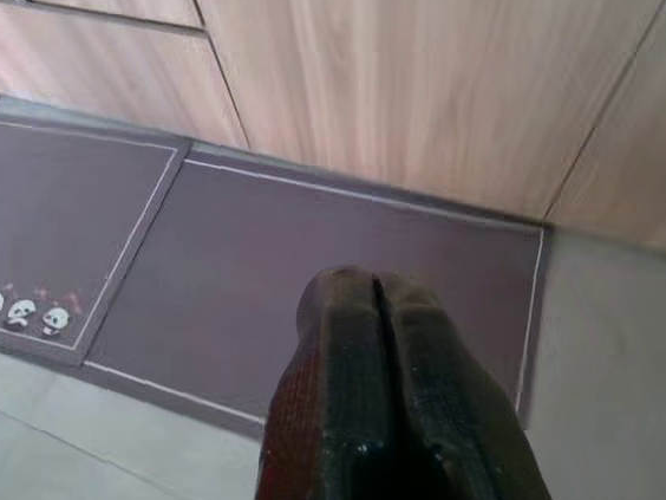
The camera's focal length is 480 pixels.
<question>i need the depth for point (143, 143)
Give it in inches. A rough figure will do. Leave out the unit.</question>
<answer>37</answer>
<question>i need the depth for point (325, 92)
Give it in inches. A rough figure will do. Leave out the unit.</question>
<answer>26</answer>
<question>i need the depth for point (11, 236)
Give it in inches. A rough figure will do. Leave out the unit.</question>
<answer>34</answer>
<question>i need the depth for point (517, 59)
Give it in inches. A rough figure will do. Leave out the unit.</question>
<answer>20</answer>
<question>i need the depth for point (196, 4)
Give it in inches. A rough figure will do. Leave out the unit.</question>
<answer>24</answer>
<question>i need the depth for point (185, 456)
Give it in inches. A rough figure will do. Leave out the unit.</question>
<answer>26</answer>
